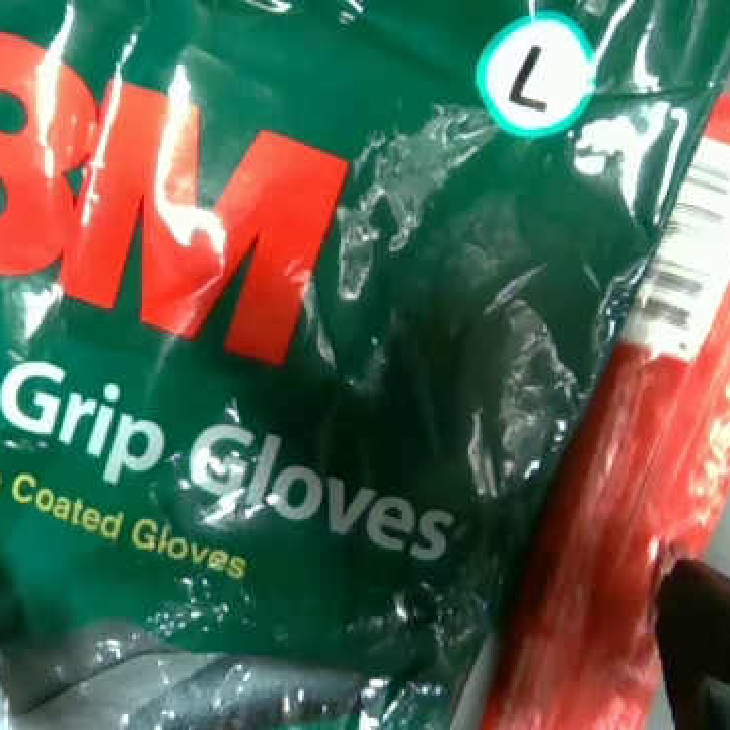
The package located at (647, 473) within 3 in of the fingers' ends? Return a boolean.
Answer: True
